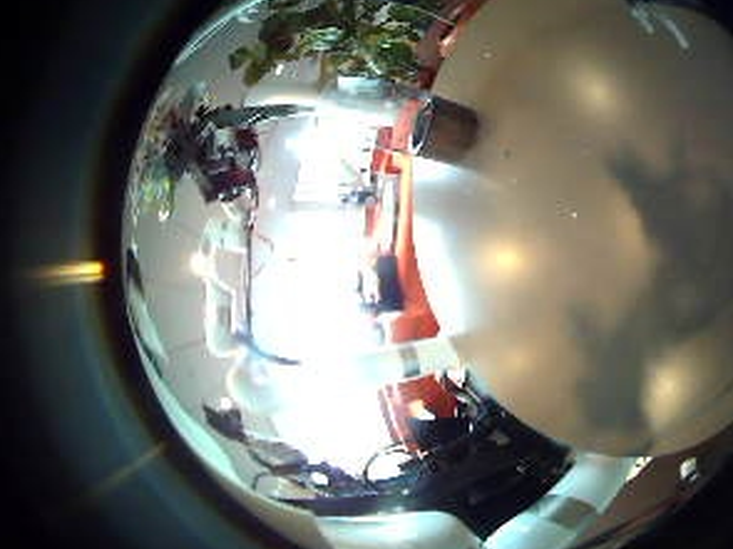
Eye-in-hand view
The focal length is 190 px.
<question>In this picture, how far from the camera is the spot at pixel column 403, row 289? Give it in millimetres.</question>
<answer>Looks like 1181 mm.</answer>
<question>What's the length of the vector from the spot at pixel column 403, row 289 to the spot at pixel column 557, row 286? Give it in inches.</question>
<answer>Best guess: 42.2 in.</answer>
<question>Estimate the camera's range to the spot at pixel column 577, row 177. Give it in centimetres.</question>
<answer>7.3 cm or so.</answer>
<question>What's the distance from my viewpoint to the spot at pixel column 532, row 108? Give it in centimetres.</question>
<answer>The camera is 9.9 cm from the spot at pixel column 532, row 108.</answer>
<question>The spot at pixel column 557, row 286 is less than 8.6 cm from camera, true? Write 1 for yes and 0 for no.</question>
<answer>0</answer>
